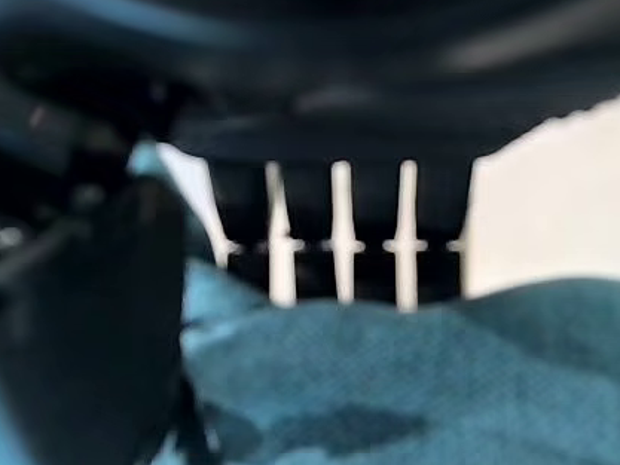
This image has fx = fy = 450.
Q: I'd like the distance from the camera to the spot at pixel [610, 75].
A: Estimated at 5.7 centimetres.
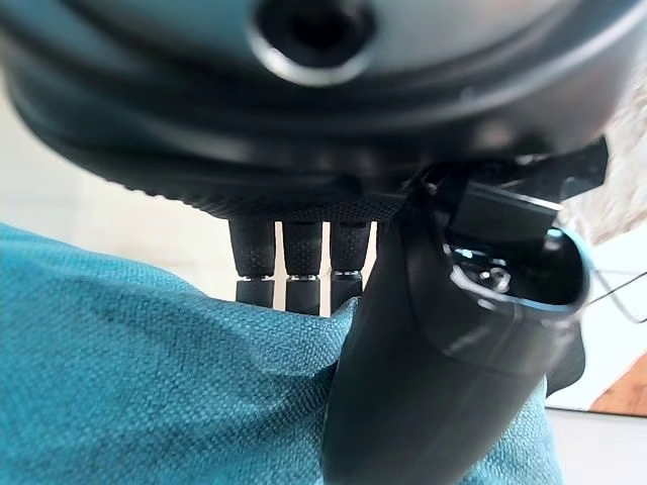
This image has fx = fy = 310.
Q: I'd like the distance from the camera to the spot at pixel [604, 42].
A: Estimated at 4.2 centimetres.
